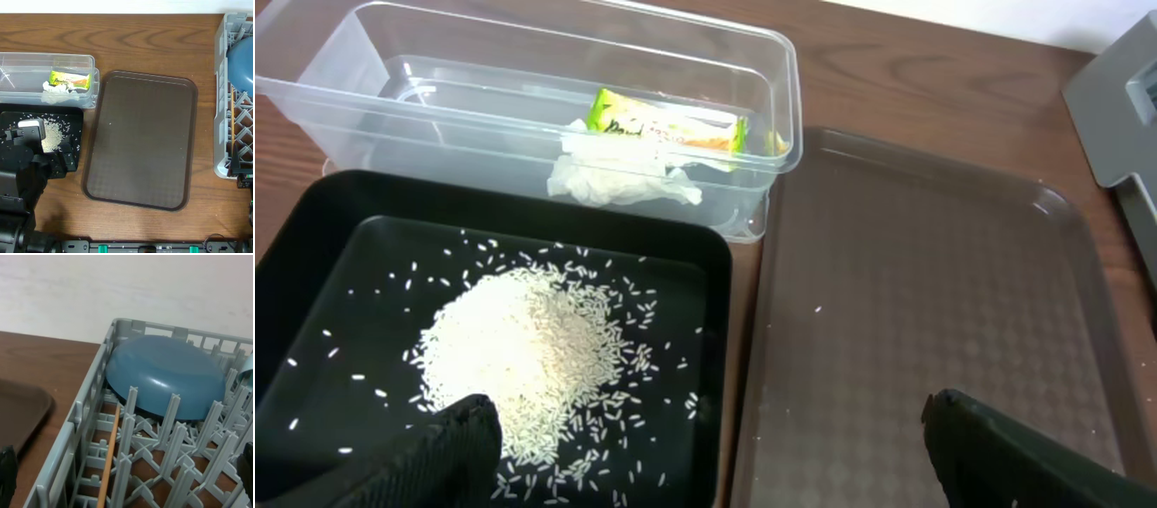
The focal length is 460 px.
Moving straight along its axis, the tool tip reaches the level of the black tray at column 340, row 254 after 20.2 cm.
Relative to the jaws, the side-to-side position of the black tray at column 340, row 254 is 24.8 cm to the left.
